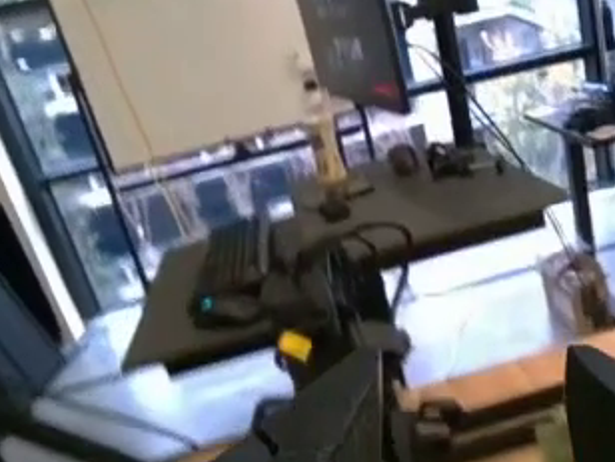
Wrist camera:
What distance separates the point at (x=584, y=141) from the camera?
~2.34 meters

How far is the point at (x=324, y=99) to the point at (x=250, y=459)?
~1.51 meters

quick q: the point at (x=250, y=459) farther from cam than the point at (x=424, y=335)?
no

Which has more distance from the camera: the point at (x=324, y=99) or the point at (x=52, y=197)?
the point at (x=52, y=197)

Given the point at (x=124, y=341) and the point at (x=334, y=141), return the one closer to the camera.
the point at (x=334, y=141)

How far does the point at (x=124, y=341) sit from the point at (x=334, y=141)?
~2.62 meters

